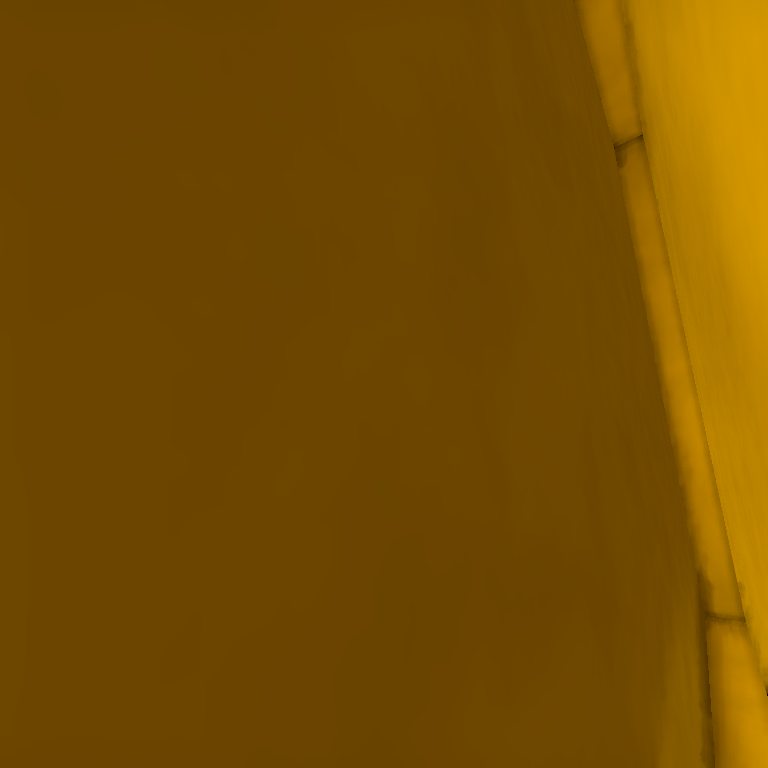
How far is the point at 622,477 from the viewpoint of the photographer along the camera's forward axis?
2.285 ft

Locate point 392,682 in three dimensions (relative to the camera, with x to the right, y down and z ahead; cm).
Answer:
(0.3, 12.1, 15.5)

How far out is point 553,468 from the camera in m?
0.37

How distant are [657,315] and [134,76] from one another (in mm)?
3133

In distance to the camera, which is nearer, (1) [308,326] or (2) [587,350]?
(1) [308,326]

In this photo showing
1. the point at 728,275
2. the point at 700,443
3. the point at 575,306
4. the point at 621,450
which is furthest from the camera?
the point at 700,443

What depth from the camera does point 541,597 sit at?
0.971 ft

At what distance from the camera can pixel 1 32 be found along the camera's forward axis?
0.09 meters

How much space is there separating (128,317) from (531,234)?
0.46m

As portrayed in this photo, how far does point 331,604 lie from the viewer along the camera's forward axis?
13.8 cm

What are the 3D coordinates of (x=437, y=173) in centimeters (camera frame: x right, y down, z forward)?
(3.8, -14.8, 27.0)

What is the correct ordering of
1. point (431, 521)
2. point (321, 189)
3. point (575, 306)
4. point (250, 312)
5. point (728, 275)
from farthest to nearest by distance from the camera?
point (575, 306) > point (728, 275) > point (431, 521) > point (321, 189) > point (250, 312)

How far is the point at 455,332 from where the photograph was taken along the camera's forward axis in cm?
25.2

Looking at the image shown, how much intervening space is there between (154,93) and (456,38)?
356 mm

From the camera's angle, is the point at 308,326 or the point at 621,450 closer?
the point at 308,326

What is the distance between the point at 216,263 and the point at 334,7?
17.9 centimetres

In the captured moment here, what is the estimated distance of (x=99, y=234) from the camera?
0.10m

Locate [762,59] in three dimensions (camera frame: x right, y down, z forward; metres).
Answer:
(0.229, -0.196, 0.232)

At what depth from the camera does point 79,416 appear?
0.09 meters

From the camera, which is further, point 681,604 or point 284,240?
point 681,604

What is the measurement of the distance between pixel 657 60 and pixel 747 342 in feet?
2.42

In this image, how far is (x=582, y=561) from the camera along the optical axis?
0.40m

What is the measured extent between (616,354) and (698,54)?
630 millimetres
